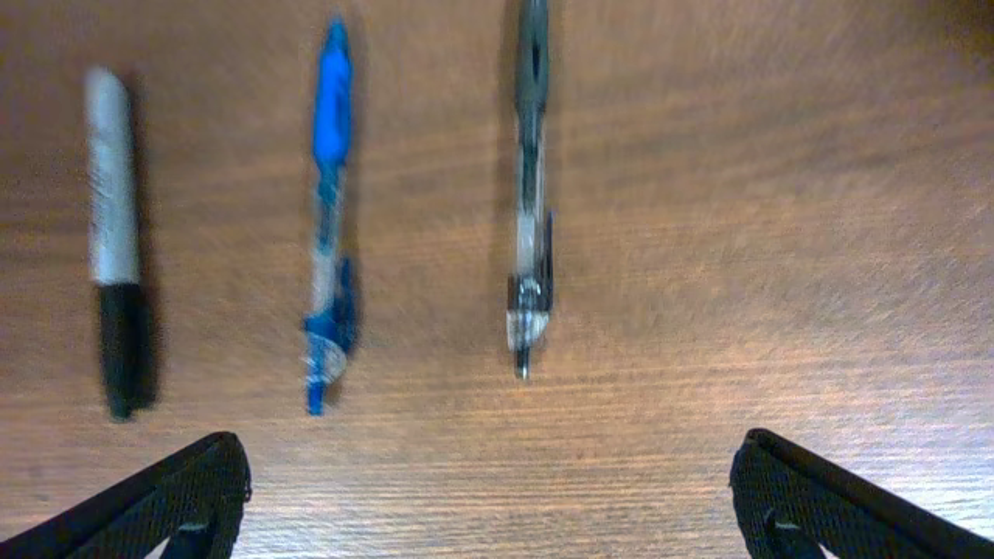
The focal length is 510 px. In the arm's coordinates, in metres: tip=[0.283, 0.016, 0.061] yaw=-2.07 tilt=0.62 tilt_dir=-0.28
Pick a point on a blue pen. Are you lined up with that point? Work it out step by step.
Blue pen: pixel (330, 325)
Going straight down, the gripper lands at: (531, 416)
Gap right in the image ≈ -0.067 m
Gap up in the image ≈ 0.029 m
Image right, in the arm's axes = (cos(yaw), sin(yaw)) = (cos(-2.07), sin(-2.07)) = (-0.479, -0.878)
Image up, in the arm's axes = (-sin(yaw), cos(yaw)) = (0.878, -0.479)
Move = gap right × image right + gap up × image up = -0.067 × (-0.479, -0.878) + 0.029 × (0.878, -0.479) = (0.058, 0.045) m
New position = tip + move = (0.283, 0.016) + (0.058, 0.045) = (0.341, 0.061) m
Length of the move = √(0.058² + 0.045²) = 0.073 m
Lined up (within 0.02 m)? 0.073 ≥ 0.02, so no
